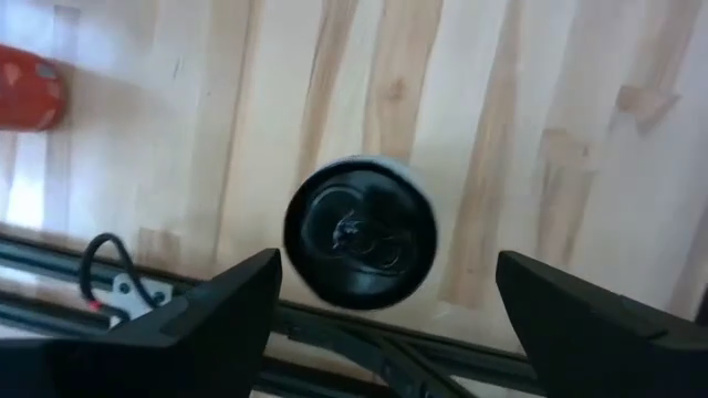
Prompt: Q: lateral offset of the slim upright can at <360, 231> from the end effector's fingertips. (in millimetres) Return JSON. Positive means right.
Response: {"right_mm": -9}

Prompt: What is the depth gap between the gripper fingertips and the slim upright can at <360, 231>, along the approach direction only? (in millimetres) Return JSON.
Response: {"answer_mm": 8}

